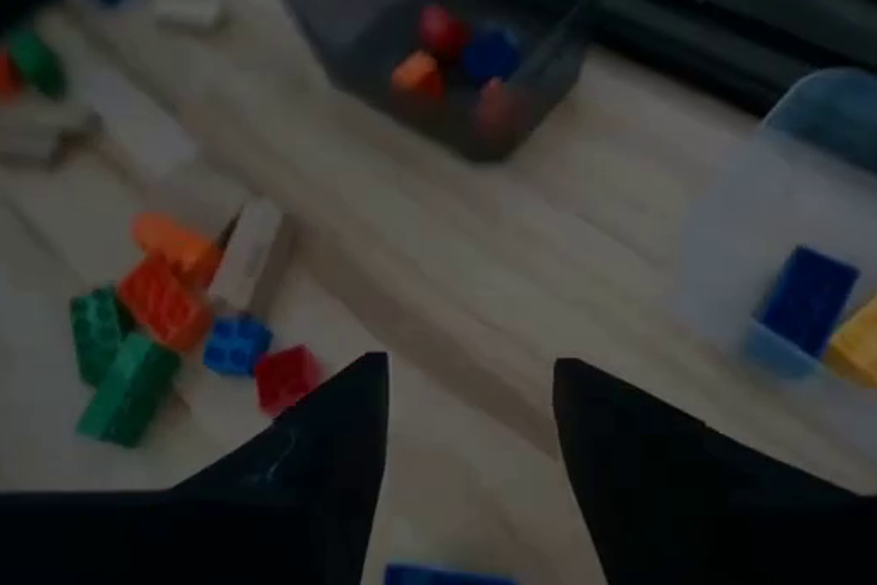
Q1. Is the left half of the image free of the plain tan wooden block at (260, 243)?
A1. no

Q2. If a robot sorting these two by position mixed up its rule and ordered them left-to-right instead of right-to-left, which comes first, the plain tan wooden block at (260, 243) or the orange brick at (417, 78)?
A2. the plain tan wooden block

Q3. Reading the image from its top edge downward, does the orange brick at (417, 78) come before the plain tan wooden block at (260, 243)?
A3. yes

